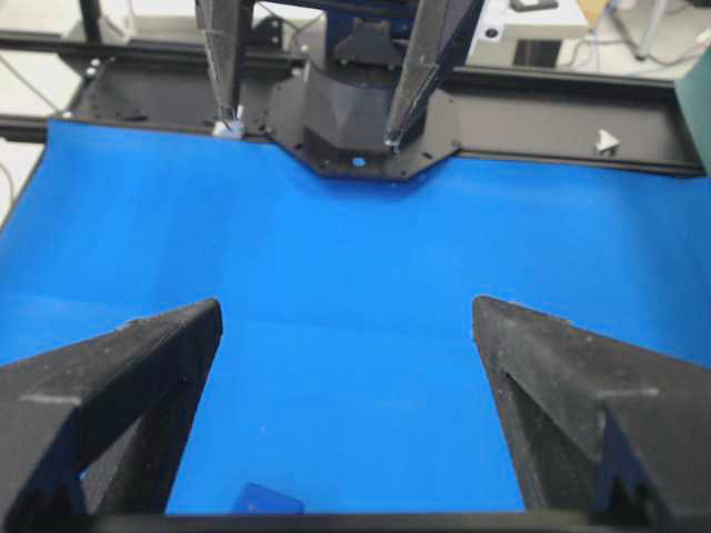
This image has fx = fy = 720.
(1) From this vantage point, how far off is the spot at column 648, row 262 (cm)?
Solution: I'd say 65.0 cm.
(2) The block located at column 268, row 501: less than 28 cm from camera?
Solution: No.
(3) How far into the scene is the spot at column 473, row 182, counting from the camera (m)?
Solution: Roughly 0.707 m.
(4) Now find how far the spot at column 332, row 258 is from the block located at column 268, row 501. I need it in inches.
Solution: About 9.7 in.
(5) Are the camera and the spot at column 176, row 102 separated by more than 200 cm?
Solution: No.
